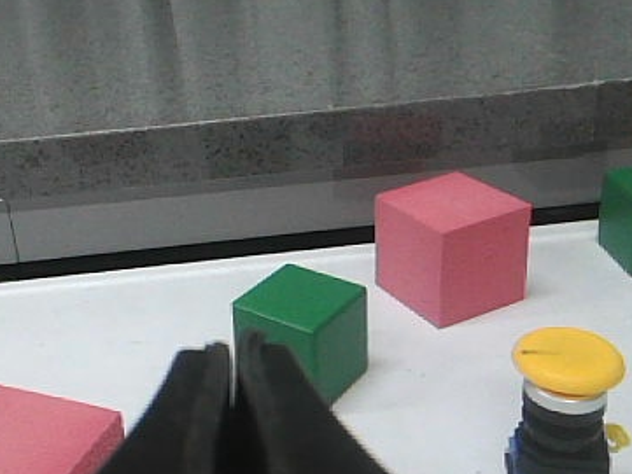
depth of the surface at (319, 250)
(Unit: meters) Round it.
about 0.57 m
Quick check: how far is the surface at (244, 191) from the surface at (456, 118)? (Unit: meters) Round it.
about 0.14 m
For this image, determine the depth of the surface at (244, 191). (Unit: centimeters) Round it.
about 55 cm
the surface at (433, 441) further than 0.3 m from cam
yep
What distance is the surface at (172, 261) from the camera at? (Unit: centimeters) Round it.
about 57 cm
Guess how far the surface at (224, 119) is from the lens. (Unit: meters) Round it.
about 0.52 m
